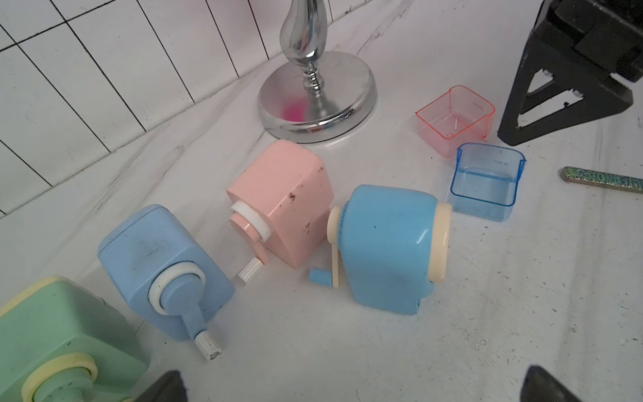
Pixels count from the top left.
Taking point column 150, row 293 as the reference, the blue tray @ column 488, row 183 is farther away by 75mm.
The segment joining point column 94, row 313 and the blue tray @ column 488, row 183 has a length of 318mm.
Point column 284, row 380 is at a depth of 244mm.
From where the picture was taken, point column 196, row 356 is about 267mm away.
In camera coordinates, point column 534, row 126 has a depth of 233mm.
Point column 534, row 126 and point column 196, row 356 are 290mm apart.
